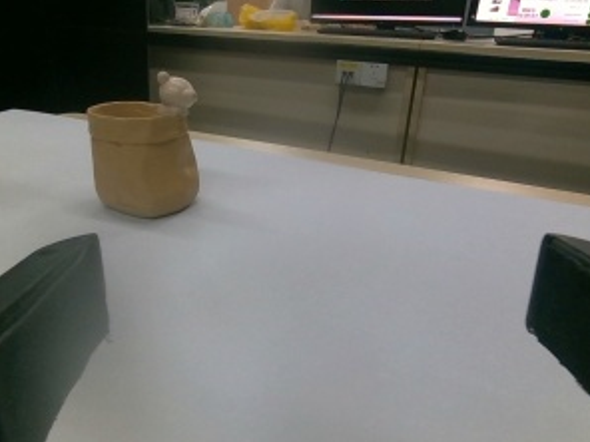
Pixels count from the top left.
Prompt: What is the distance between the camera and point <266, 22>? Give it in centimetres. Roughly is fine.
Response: 167 centimeters.

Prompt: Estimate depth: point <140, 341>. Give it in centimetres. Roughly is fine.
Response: 21 centimeters.

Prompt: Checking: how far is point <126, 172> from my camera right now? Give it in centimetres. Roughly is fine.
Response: 32 centimeters.

